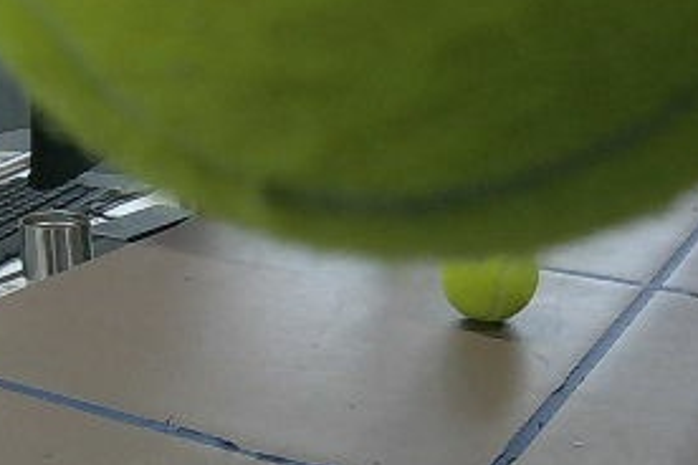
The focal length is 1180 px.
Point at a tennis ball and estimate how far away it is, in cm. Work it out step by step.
Pixel: (491, 289)
Edges: (446, 290), (534, 290)
Size in pixels = 534 - 446 = 88 px
Real size ≈ 5.9 cm
Distance from the camera = focal length × real size / size in pixels = 1180 × 5.9 / 88 = 79.1 cm
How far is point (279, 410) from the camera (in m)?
0.672
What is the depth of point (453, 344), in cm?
77.7
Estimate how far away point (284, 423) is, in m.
0.658
